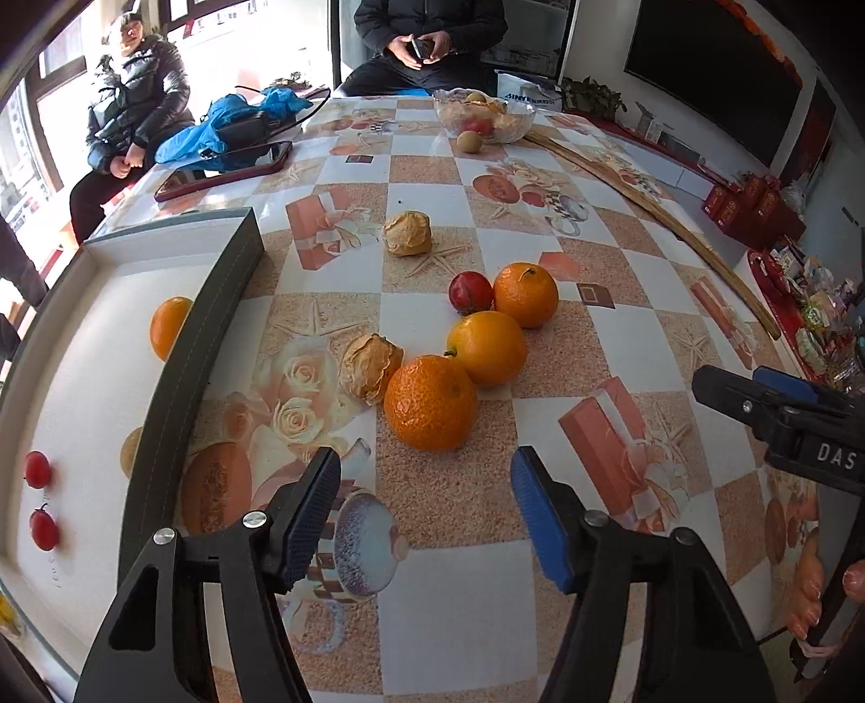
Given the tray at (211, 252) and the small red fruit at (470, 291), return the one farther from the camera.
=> The tray.
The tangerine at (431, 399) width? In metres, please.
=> 0.035 m.
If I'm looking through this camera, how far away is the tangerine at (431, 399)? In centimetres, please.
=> 11.7 cm.
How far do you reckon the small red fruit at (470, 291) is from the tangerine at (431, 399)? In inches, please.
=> 2.8 in.
